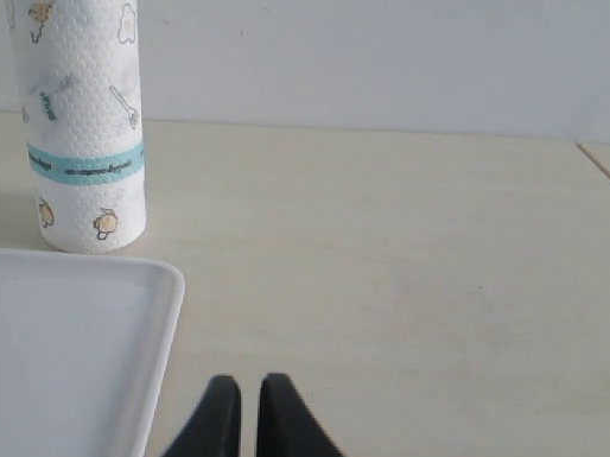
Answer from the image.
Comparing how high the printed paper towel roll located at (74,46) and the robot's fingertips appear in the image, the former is higher.
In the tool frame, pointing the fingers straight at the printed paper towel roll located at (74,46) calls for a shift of 0.108 m to the left and 0.068 m up.
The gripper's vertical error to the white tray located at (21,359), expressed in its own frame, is 0.108 m down.
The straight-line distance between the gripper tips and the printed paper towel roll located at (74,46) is 0.313 m.
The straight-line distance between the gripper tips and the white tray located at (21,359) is 0.275 m.
